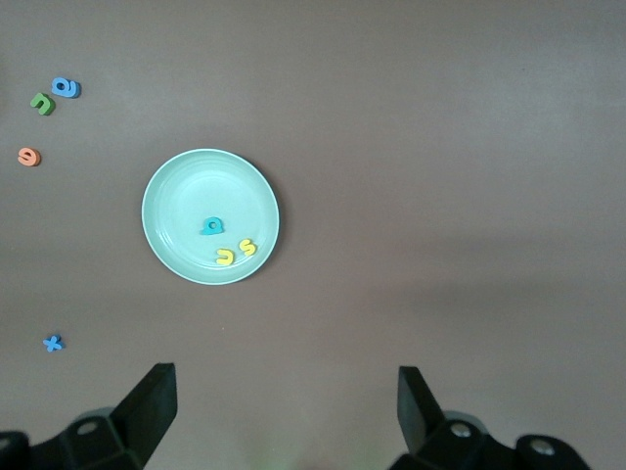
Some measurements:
Pick the nearer of the point at (x=483, y=38) and the point at (x=525, y=344).
the point at (x=483, y=38)
Please report the distance between the lens and the point at (x=296, y=327).
60.7 centimetres
From where this photo was taken, how far away is the point at (x=457, y=278)?
58.7 centimetres
From where this photo was taken, how far away is the point at (x=354, y=184)?
55.7 centimetres
Straight-line distance, the point at (x=150, y=248) to the point at (x=22, y=43)?
32.8 centimetres
